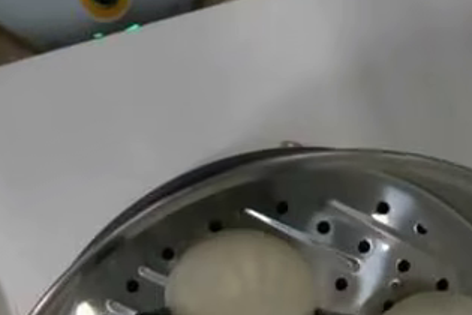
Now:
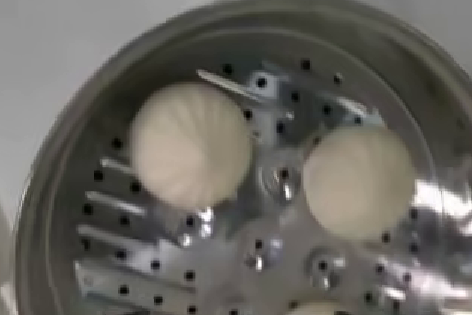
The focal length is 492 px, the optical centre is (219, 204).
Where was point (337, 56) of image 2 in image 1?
[425, 202]
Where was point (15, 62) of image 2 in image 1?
[43, 145]
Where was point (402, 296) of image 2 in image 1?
out of view
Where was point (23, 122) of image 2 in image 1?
[43, 212]
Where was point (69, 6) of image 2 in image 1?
[110, 88]
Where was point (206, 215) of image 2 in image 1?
out of view
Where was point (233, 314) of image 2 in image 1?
out of view
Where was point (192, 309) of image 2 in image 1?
out of view
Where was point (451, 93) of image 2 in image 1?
out of view
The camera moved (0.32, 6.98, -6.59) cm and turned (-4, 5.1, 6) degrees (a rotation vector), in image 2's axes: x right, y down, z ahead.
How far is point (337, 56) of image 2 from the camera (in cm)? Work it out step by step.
Same point in image 1: (425, 202)
Lens distortion: small
Without the rotation = (425, 202) rotated by (4, -5.1, -6) degrees = (373, 150)
Parallax in y = 150 - 56 = 94 px
Pixels from centre = 150 - 204 = -54 px
Depth = (focal length * move down - pixels from centre * move ahead) / parallax = (492 * 6.98 - (-54) * (-6.59)) / 94 = (3434.16 - 355.86) / 94 = 3078.3 / 94 = 32.7 cm
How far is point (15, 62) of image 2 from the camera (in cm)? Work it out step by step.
Same point in image 1: (43, 145)
Lens distortion: small
Without the rotation = (43, 145) rotated by (4, -5.1, -6) degrees = (-18, 129)
Parallax in y = 129 - 62 = 67 px
Pixels from centre = 129 - 204 = -75 px
Depth = (focal length * move down - pixels from centre * move ahead) / parallax = (492 * 6.98 - (-75) * (-6.59)) / 67 = (3434.16 - 494.25) / 67 = 2939.91 / 67 = 43.9 cm
